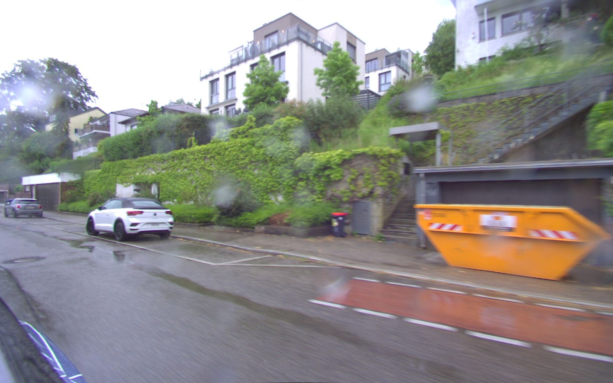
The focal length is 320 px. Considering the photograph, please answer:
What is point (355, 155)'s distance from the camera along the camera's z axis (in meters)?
11.9

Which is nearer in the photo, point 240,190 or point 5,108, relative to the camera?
point 240,190

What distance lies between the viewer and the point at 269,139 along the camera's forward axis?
47.7ft

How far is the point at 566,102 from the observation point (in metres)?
12.9

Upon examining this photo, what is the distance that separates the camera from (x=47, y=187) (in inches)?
1275

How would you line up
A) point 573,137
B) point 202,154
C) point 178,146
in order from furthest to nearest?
1. point 178,146
2. point 202,154
3. point 573,137

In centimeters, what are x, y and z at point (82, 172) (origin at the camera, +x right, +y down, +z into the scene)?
(-2112, -165, 3063)

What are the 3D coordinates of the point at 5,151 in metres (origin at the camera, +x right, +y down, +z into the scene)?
(-55.55, -7.06, 59.78)

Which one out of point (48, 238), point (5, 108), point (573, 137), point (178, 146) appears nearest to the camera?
point (48, 238)

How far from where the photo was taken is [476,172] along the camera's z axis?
898 centimetres

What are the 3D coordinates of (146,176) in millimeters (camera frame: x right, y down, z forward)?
(-10979, -959, 22535)

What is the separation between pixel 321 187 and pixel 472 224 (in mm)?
6382

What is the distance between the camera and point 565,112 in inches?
470

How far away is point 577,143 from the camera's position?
501 inches

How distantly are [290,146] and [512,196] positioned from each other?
8146 mm

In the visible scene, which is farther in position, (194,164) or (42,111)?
(42,111)

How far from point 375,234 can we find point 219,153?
9488 millimetres

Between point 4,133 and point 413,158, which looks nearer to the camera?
point 413,158

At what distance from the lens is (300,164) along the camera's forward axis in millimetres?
13253

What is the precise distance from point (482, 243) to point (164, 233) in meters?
10.5

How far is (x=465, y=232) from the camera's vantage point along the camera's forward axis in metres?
7.33

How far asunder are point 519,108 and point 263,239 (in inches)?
489

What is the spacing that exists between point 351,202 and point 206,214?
733cm
